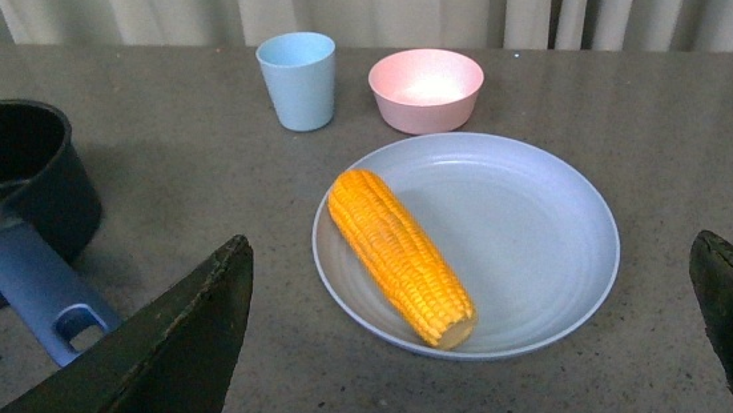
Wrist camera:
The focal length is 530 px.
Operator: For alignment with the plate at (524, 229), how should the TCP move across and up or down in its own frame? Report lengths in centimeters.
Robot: Right by 7.0 centimeters / down by 21.3 centimeters.
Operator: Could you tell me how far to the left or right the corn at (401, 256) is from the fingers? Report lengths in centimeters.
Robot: Left by 2.5 centimeters.
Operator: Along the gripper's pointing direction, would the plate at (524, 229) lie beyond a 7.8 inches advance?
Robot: Yep.
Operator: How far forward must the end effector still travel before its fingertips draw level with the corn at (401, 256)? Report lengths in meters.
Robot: 0.179 meters.
